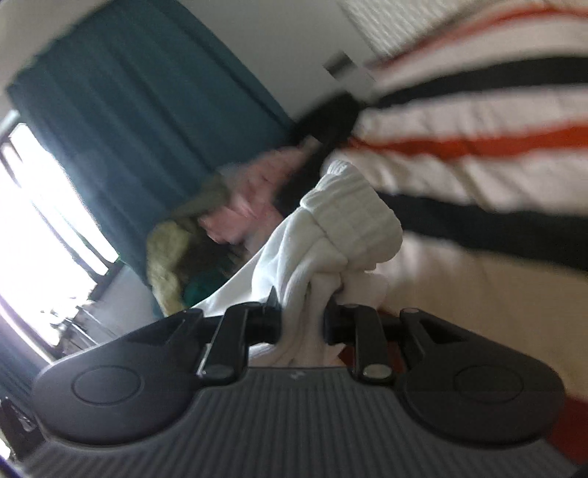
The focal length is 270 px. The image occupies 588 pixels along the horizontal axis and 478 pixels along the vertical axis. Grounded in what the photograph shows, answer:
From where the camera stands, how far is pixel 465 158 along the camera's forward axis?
40.3 centimetres

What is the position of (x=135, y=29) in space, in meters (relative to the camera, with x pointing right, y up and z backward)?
(-1.155, 1.390, -1.261)

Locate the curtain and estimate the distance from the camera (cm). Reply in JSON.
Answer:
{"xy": [147, 110], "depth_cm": 138.0}

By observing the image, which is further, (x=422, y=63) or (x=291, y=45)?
(x=291, y=45)

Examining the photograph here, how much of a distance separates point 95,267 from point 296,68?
1778mm

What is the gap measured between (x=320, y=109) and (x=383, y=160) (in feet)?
3.50

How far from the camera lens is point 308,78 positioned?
1406 millimetres

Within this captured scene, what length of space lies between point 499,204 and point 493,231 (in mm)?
46

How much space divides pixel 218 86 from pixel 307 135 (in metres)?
0.69

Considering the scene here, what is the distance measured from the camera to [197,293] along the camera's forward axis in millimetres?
1101

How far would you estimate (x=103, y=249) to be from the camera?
1.45 m

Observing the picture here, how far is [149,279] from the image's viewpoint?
1.33 metres

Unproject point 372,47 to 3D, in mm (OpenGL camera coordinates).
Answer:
(284, 725, -893)

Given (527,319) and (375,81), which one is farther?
(375,81)

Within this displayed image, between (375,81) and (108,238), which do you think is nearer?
(375,81)

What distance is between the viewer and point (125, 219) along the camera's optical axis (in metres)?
1.33

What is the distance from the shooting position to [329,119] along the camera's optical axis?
1.42 meters

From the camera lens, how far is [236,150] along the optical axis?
5.445 ft
